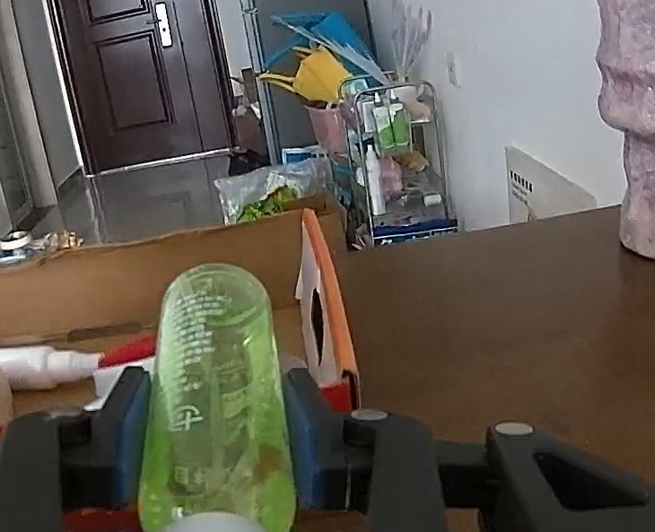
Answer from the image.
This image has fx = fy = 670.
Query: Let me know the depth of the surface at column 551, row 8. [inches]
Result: Roughly 42.1 in
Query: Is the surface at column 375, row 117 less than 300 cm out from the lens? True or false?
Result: True
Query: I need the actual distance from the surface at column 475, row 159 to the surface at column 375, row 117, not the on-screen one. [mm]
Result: Roughly 309 mm
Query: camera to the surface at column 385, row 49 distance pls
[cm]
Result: Roughly 260.4 cm
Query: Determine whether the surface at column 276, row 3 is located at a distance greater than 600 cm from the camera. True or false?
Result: False
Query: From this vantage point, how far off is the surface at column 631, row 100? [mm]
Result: Roughly 424 mm
